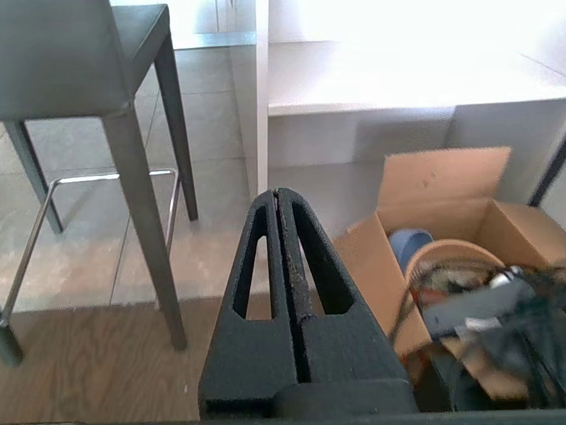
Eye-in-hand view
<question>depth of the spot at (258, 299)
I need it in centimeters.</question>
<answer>approximately 91.8 centimeters</answer>
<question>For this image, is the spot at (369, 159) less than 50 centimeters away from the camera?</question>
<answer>no</answer>
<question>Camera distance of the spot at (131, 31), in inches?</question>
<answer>approximately 23.3 inches</answer>
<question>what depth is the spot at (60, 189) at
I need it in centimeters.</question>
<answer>approximately 121.5 centimeters</answer>
